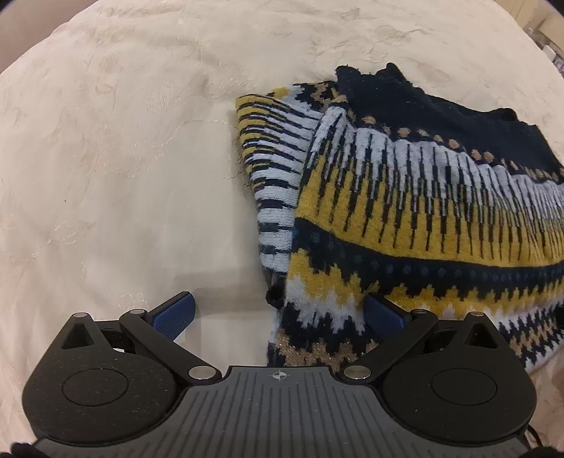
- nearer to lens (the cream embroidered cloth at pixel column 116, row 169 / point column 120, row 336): point column 120, row 336
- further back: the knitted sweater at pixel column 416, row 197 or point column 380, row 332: knitted sweater at pixel column 416, row 197
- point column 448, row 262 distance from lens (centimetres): 13.4
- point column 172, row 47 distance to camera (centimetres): 19.3
